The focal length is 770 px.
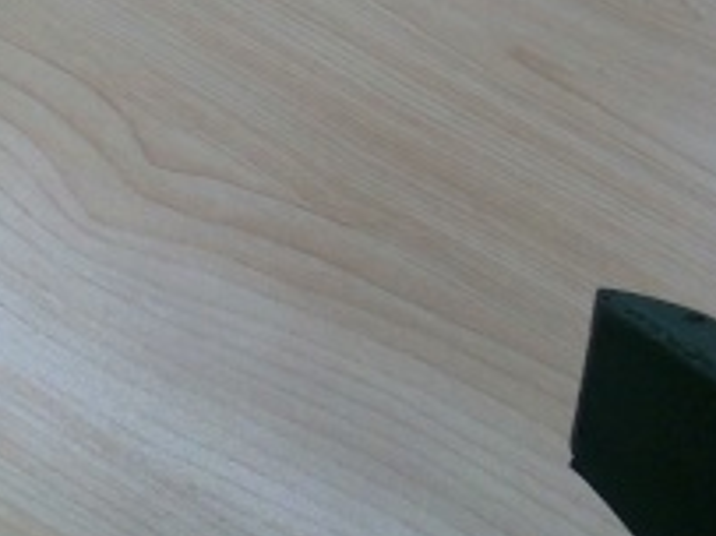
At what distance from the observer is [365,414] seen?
7.77 inches

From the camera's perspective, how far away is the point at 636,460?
9.4 centimetres

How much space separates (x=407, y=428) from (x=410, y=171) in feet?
0.259

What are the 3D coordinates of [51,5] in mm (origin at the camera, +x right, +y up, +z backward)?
(-99, 85, -235)

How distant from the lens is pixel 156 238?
0.205 m

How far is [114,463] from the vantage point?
0.575 ft

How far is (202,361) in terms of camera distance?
0.193 meters

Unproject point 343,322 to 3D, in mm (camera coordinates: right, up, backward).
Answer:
(-4, -15, -208)

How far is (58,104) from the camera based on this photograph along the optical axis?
21.8 centimetres

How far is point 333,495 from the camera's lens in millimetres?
186

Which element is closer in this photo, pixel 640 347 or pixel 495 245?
pixel 640 347

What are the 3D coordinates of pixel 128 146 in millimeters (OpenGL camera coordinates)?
(-67, 36, -217)

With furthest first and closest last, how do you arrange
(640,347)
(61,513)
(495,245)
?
(495,245), (61,513), (640,347)

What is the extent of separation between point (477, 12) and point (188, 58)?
0.103m

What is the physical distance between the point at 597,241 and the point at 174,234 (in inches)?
4.85

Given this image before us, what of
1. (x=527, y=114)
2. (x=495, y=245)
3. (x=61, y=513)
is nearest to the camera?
(x=61, y=513)

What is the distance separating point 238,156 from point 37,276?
6.8cm

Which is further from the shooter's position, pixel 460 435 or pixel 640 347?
pixel 460 435

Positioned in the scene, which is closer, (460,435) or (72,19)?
(460,435)

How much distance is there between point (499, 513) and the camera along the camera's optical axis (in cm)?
19.5

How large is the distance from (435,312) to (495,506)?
2.05 inches

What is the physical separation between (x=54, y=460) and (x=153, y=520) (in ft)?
0.091

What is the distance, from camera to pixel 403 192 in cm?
23.2
